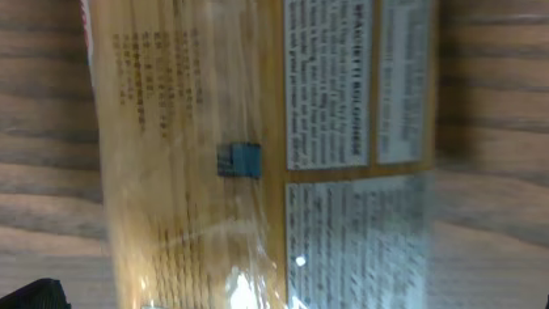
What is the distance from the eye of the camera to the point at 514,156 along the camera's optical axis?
0.435ft

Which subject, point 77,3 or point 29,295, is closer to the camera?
point 29,295

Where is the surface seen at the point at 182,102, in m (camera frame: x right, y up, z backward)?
(-0.022, 0.012, -0.100)

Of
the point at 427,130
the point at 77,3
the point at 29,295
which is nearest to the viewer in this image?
the point at 29,295

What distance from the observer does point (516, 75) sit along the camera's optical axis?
12.8 cm

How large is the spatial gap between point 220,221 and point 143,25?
0.165 feet

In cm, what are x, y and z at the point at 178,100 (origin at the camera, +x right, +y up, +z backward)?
(-2.3, 1.3, -10.1)

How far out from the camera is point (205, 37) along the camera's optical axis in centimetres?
9.6

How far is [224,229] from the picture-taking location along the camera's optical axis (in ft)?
0.343

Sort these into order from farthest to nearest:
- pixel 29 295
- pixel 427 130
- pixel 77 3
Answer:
pixel 77 3 > pixel 427 130 > pixel 29 295

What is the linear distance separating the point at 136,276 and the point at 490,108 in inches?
4.53

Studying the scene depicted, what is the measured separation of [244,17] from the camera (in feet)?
0.305

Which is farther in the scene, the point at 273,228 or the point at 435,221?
the point at 435,221

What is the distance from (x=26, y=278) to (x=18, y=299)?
73mm

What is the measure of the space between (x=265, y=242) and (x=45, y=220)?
8.1cm

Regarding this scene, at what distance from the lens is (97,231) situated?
0.139m

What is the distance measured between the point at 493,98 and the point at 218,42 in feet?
0.284

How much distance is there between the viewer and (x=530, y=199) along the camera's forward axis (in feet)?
0.443

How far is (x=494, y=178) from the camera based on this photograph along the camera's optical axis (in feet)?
0.439

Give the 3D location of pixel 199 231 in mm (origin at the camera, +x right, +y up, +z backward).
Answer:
(-19, -19, -106)

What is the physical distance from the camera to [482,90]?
12.9 centimetres

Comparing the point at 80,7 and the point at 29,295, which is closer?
the point at 29,295

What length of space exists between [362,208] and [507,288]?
34 mm
